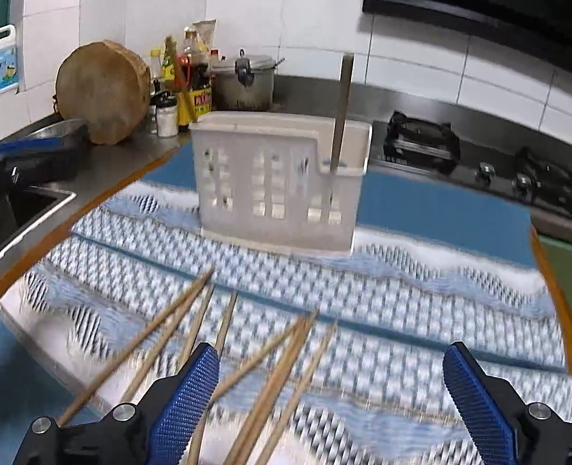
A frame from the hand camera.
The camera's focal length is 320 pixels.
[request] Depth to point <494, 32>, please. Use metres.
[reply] Approximately 0.722 metres
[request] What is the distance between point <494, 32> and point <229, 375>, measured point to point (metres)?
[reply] Approximately 1.135 metres
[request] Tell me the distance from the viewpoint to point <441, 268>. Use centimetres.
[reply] Approximately 35.6 centimetres
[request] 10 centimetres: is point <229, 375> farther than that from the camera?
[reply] Yes
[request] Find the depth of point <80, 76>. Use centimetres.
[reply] Approximately 71.2 centimetres
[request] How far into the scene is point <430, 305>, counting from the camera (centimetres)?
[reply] Approximately 30.4 centimetres
